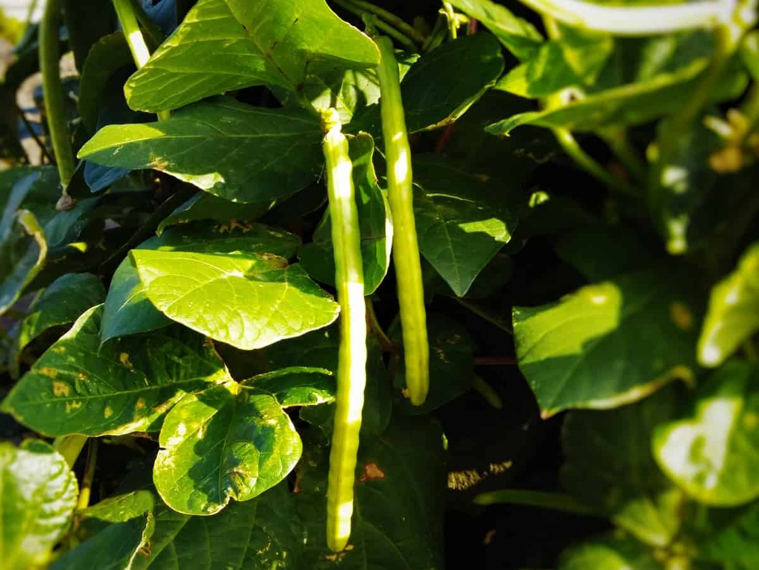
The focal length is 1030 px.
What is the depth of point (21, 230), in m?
0.429
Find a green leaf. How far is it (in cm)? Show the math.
Position in the image: (220, 149)
Endpoints: (86, 145), (320, 152)
Span in the image = √((320 - 86)² + (152 - 145)²) = 234 px
True span ≈ 10.1 cm
Distance = focal length · true span / span in the image = 1030 · 10.1 / 234 = 44.5 cm
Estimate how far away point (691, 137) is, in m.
0.289
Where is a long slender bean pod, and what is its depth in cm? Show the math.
Position in the image: (346, 331)
Endpoints: (331, 109), (344, 547)
Span in the image = √((344 - 331)² + (547 - 109)²) = 438 px
True span ≈ 17.1 cm
Distance = focal length · true span / span in the image = 1030 · 17.1 / 438 = 40.2 cm
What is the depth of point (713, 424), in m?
0.289
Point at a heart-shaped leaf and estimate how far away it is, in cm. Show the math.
Position in the image: (223, 448)
Endpoints: (156, 485), (287, 415)
Span in the image = √((287 - 156)² + (485 - 415)²) = 149 px
True span ≈ 5.8 cm
Distance = focal length · true span / span in the image = 1030 · 5.8 / 149 = 40.1 cm
